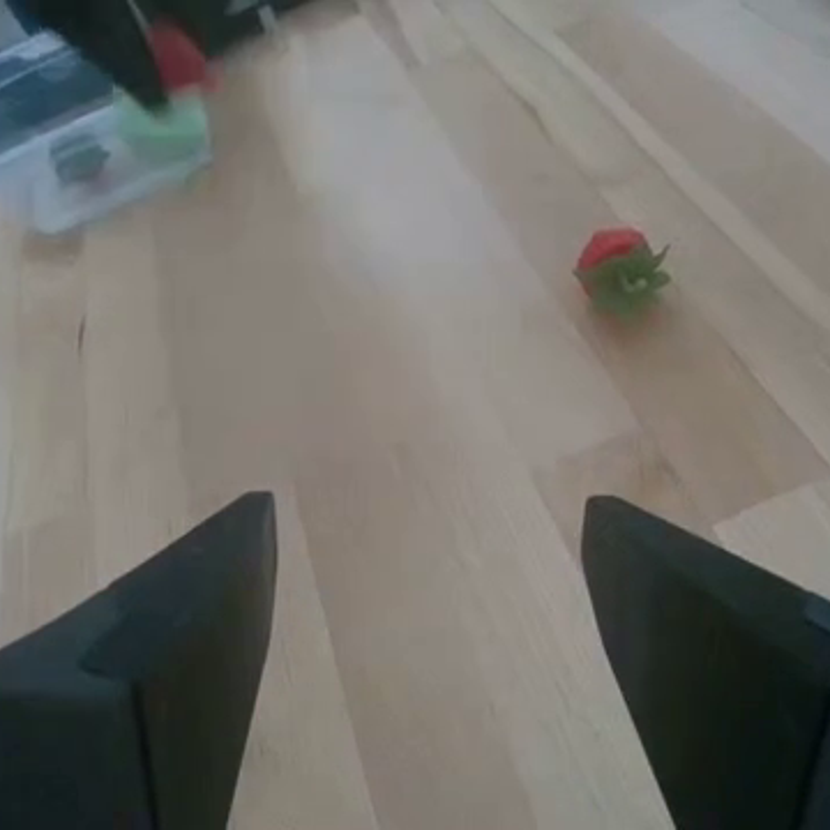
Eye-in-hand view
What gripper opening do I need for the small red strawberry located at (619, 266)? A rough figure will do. about 36 mm
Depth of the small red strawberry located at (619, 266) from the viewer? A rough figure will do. about 318 mm
